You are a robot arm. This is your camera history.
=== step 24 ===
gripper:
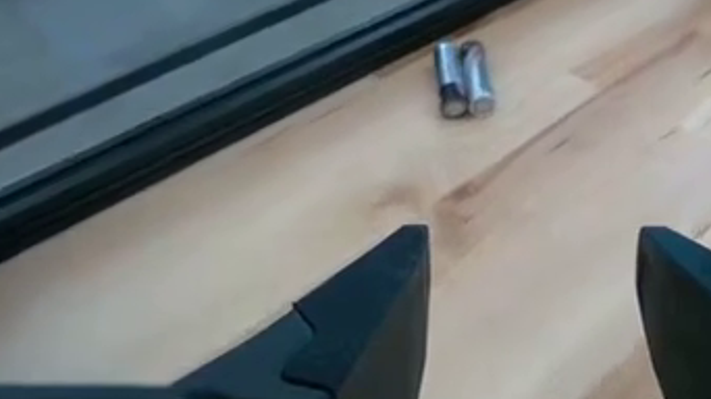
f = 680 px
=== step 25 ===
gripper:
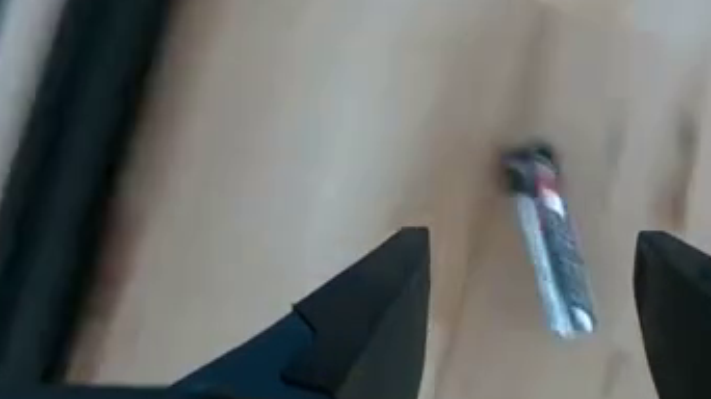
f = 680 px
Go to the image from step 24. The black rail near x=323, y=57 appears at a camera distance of 359 mm.
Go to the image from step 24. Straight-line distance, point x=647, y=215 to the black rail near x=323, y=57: 184 mm.
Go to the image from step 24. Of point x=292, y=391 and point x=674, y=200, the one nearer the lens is point x=292, y=391.
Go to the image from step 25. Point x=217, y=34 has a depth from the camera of 191 mm.
